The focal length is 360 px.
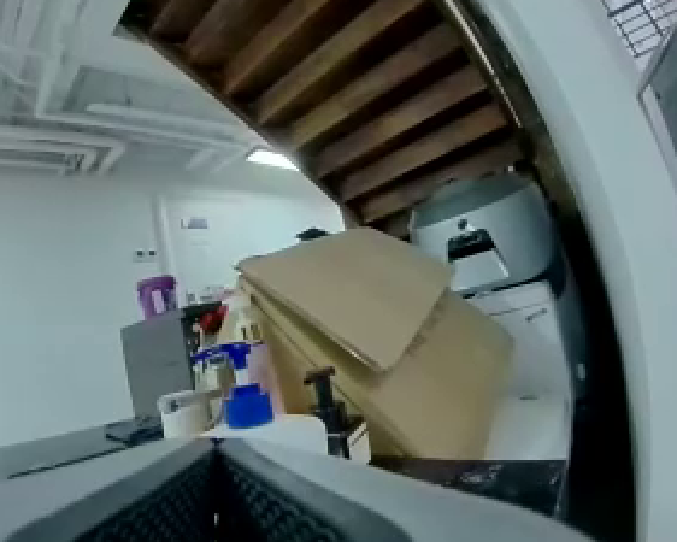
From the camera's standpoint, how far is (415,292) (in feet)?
2.267

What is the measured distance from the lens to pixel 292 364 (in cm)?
53.0

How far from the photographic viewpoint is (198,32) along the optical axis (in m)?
1.656

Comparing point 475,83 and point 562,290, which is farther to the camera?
point 475,83

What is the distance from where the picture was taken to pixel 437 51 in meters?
1.686

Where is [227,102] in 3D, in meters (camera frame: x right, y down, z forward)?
(-0.602, -0.992, 1.927)

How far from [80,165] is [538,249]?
9.577 feet

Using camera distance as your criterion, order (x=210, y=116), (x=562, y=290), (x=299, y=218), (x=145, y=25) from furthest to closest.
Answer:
(x=299, y=218) > (x=210, y=116) > (x=145, y=25) > (x=562, y=290)

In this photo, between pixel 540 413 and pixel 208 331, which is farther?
pixel 208 331

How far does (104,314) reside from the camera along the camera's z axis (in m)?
2.265

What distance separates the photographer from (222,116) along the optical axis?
272.7cm

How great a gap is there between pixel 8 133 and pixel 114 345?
1676 millimetres

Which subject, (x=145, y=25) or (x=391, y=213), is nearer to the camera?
(x=145, y=25)

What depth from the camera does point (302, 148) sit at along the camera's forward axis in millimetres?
2254

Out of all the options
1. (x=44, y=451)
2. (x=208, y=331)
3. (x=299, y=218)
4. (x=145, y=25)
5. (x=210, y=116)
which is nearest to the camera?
(x=44, y=451)

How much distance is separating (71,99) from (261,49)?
1.423m

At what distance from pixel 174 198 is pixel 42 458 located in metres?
2.827

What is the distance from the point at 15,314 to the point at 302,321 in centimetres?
238.5

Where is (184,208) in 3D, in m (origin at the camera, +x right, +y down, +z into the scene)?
(-1.372, -0.578, 3.047)

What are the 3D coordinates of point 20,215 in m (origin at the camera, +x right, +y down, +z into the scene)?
(-2.207, -0.402, 1.899)

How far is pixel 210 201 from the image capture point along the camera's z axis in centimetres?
331.8

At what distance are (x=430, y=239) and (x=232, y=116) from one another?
2129 mm

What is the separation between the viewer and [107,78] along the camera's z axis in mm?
1884
